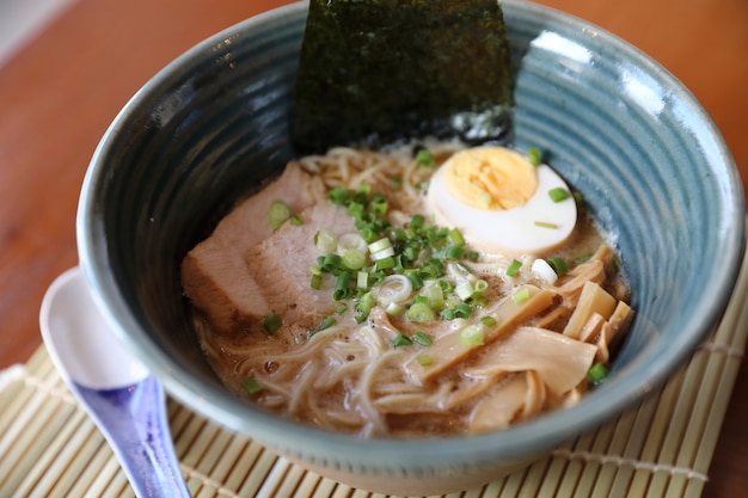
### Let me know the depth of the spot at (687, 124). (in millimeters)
330 mm

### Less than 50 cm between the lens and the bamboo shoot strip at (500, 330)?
yes

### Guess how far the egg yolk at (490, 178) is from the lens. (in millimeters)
390 mm

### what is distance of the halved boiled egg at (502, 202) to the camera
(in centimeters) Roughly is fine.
39 cm

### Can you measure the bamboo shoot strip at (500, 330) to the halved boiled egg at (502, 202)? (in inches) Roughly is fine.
2 in

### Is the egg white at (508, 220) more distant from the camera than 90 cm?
no

